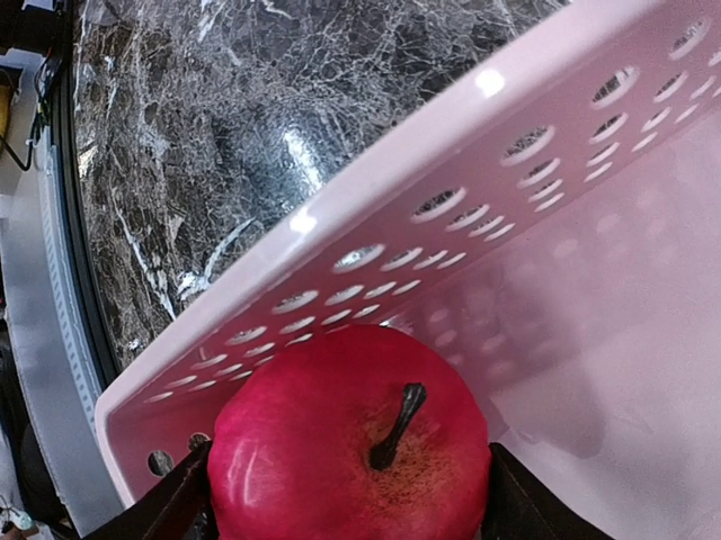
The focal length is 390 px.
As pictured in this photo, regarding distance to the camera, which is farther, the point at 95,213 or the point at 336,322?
the point at 95,213

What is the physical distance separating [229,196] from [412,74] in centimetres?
10.0

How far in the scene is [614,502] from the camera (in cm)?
9.0

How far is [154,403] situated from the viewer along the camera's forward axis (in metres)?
0.093

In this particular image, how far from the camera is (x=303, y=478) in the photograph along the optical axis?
2.62 inches

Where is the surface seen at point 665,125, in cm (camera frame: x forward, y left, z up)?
(6.6, -7.6, 3.5)

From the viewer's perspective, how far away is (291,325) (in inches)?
3.27

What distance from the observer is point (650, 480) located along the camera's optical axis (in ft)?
0.277

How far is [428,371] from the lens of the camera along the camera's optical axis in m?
0.091

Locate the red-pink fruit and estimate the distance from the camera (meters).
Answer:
(349, 450), 0.073 meters

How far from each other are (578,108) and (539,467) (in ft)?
0.368

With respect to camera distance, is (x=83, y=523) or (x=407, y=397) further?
(x=83, y=523)

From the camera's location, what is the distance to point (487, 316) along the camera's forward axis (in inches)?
4.48

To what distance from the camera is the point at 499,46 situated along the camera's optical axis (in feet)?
0.354

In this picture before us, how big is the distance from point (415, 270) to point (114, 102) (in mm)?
287

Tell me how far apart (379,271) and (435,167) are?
0.113 ft

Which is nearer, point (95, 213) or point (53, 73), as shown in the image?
point (95, 213)

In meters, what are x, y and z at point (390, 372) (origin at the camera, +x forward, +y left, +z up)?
(0.088, -0.009, -0.024)
